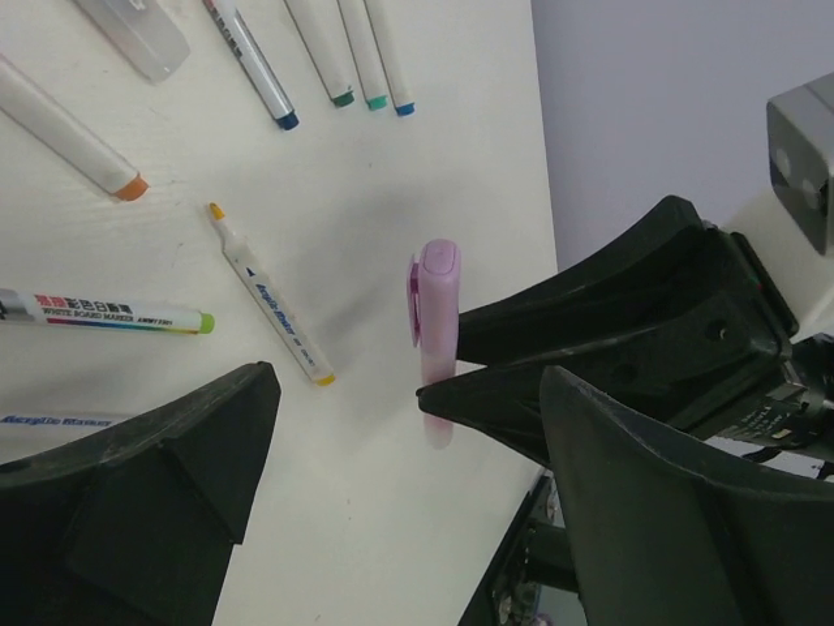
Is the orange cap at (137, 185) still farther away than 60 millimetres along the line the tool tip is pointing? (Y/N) Y.
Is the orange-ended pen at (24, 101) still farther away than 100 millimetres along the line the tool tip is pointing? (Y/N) N.
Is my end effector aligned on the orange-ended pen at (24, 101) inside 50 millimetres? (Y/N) N.
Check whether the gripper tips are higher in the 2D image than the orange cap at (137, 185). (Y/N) N.
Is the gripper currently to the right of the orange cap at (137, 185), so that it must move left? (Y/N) Y.
